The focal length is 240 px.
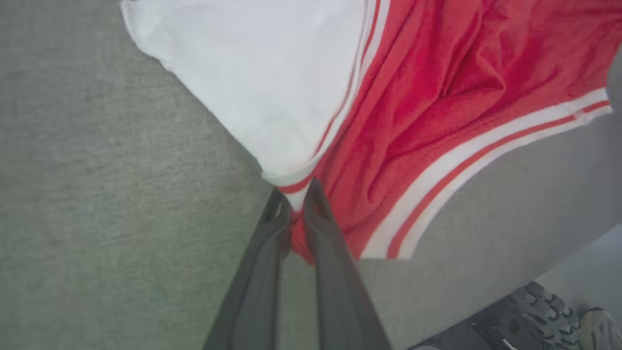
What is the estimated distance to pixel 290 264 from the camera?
0.119 meters

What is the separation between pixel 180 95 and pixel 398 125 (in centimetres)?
11.3

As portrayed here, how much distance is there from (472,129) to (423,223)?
0.218ft

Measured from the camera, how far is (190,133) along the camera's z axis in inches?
4.59

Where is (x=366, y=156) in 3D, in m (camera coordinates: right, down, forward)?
(0.028, -0.006, 0.119)

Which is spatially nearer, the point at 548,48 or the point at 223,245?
the point at 223,245

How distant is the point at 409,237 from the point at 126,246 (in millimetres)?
141

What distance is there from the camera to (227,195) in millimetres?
118

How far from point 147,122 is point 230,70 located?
4.7 centimetres

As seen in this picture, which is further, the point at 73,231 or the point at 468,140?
the point at 468,140

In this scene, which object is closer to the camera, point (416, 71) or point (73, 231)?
point (73, 231)

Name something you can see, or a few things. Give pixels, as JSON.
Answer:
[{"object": "wheel", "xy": [539, 310]}]

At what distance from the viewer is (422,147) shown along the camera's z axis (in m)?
0.133

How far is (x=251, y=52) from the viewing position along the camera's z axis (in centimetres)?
12.0

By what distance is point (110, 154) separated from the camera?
108 mm

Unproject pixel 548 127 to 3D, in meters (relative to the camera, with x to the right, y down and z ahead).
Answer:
(0.175, -0.029, 0.167)

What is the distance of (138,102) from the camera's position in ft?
0.372

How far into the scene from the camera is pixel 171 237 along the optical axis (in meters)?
0.110
